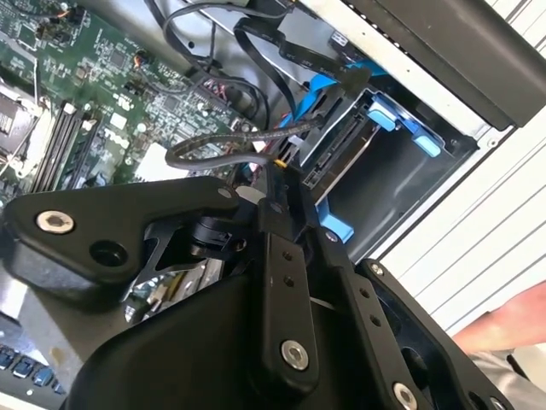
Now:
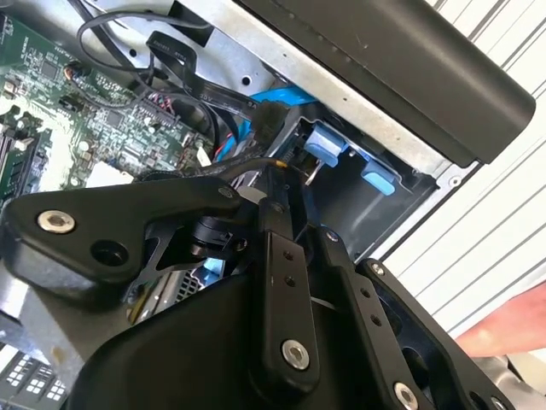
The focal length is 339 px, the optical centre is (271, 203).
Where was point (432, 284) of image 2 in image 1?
[450, 269]
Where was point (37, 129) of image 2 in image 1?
[102, 111]
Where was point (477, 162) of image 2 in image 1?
[512, 126]
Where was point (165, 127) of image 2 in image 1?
[216, 112]
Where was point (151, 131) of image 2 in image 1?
[204, 114]
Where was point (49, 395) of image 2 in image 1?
hidden
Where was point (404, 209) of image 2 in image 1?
[446, 171]
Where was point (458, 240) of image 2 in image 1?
[476, 227]
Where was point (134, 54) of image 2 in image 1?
[192, 46]
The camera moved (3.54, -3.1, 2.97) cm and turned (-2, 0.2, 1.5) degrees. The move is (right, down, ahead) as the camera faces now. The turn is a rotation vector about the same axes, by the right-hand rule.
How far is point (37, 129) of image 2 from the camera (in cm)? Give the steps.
In image 1: (102, 111)
Lens distortion: small
With the camera's turn undone = (102, 111) rotated by (2, -0.2, -1.5) degrees = (96, 103)
Shift in x = 96 - 37 = 59 px
Pixels from centre = 96 - 271 = -175 px
Depth = (focal length · move right - pixels from centre · move ahead) / shift = (339 · 3.54 - (-175) · 2.97) / 59 = (1200.06 - (-519.75)) / 59 = 1719.81 / 59 = 29.1 cm
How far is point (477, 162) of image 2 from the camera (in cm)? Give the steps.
In image 1: (512, 126)
Lens distortion: small
With the camera's turn undone = (512, 126) rotated by (2, -0.2, -1.5) degrees = (510, 107)
Shift in y = 107 - 162 = -55 px
Pixels from centre = 107 - 203 = -96 px
Depth = (focal length · move down - pixels from centre · move ahead) / shift = (339 · (-3.1) - (-96) · 2.97) / (-55) = (-1050.9 - (-285.12)) / (-55) = -765.78 / (-55) = 13.9 cm
